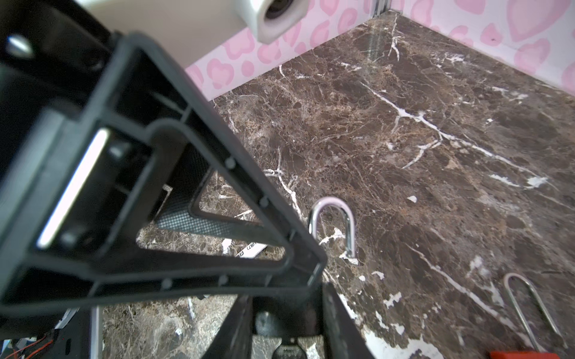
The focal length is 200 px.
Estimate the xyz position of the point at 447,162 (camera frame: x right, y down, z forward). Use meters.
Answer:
(0.220, -0.022, 0.274)

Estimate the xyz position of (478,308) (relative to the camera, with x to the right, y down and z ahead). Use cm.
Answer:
(18.9, 11.8, 19.7)

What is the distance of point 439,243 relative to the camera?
0.754 ft

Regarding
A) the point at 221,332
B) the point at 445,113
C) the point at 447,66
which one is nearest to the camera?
the point at 221,332

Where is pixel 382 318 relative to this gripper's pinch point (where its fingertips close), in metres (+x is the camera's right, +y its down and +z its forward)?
(0.100, 0.082, 0.112)

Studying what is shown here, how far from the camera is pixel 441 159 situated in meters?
0.28

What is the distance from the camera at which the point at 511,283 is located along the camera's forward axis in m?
0.20

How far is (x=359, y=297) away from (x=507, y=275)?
5.72 inches

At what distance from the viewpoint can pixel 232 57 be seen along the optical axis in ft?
1.50

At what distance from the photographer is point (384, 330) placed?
7.93 inches

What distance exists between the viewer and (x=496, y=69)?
1.110ft

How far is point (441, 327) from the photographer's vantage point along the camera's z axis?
0.20m

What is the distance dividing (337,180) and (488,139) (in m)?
0.21

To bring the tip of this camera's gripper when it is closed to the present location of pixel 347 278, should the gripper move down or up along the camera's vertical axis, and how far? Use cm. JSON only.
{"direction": "down", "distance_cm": 5.4}

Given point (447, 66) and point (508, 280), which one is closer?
point (508, 280)

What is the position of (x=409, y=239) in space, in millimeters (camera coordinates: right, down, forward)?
(145, 65, 237)

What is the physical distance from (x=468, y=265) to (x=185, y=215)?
280 millimetres

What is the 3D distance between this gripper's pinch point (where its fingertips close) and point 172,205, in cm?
7.3

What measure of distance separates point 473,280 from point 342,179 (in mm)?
171

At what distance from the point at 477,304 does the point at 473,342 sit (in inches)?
1.27

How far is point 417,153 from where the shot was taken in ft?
0.95

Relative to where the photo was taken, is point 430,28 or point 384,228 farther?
point 430,28

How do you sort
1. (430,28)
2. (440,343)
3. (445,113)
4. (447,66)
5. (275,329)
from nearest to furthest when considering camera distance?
(275,329) < (440,343) < (445,113) < (447,66) < (430,28)

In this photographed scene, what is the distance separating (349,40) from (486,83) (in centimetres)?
26.4

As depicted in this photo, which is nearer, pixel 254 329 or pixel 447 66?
pixel 254 329

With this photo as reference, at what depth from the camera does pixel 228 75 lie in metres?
0.48

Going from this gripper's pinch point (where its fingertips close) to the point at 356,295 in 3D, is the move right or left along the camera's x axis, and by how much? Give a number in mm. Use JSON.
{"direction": "right", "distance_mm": 77}
